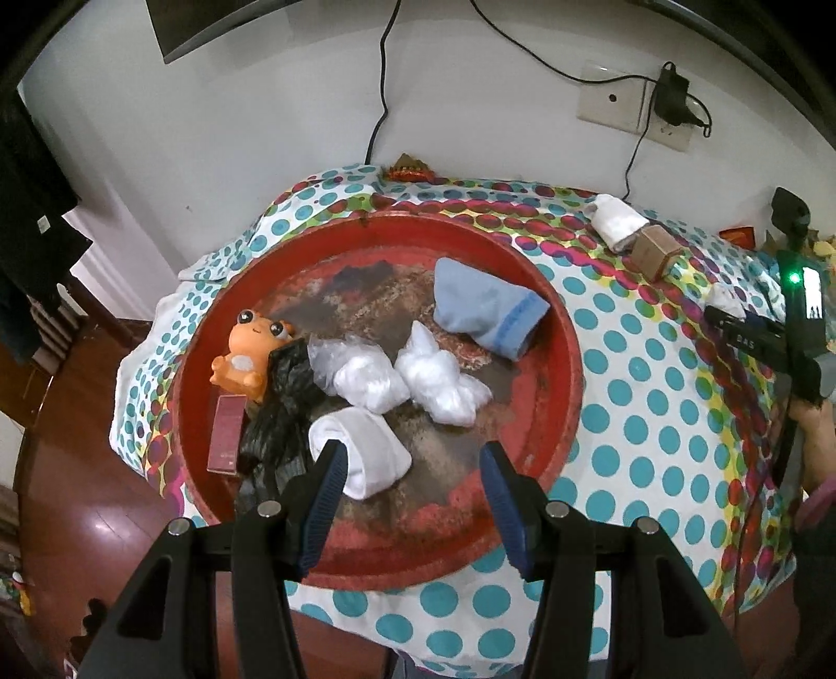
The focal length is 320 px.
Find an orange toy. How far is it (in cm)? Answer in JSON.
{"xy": [243, 355], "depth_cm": 22.4}
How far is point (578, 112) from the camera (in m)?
0.268
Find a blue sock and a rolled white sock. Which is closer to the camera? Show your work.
Blue sock: at (489, 308), depth ≈ 22.5 cm
Rolled white sock: at (366, 452), depth ≈ 17.7 cm
Comparison: 17.7 < 22.5
Closer: rolled white sock
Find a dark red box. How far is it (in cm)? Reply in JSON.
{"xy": [226, 434], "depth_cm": 20.1}
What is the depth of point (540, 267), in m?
0.293
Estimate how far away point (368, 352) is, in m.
0.209
